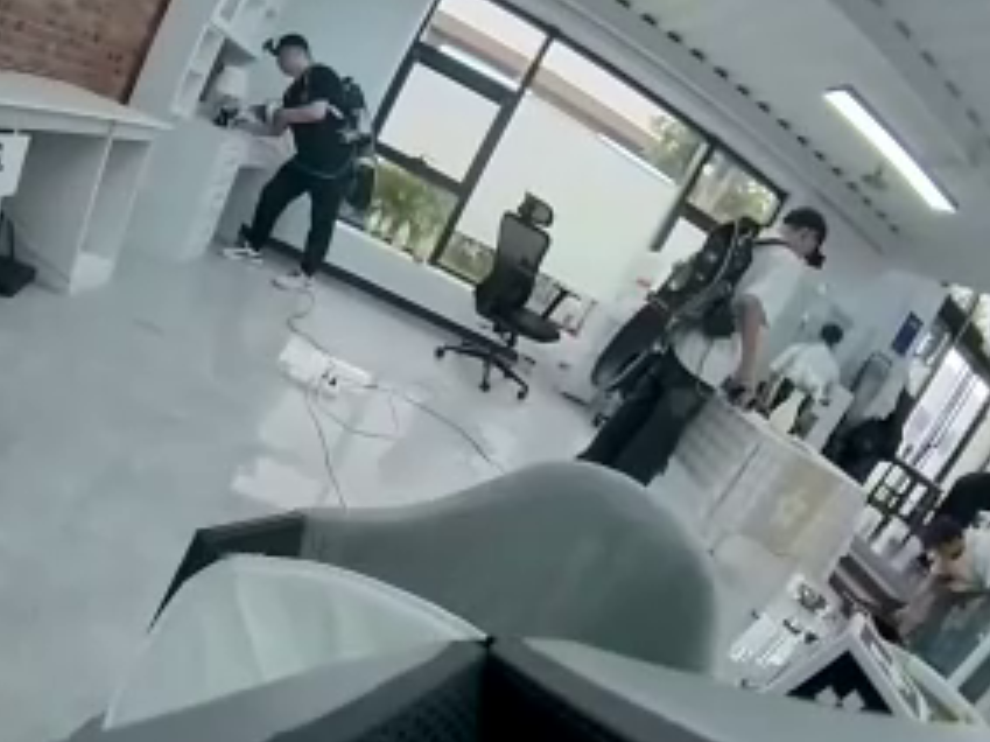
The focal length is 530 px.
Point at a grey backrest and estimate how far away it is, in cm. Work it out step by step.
Location: (564, 551)
Opposite edges: (330, 511), (712, 581)
Size in pixels = √((712 − 330)² + (581 − 511)²) = 388 px
True size ≈ 40.4 cm
Depth = focal length × true size / size in pixels = 530 × 40.4 / 388 = 55.2 cm
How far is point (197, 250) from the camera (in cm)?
270.9
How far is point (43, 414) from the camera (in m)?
1.170
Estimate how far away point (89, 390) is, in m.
1.357
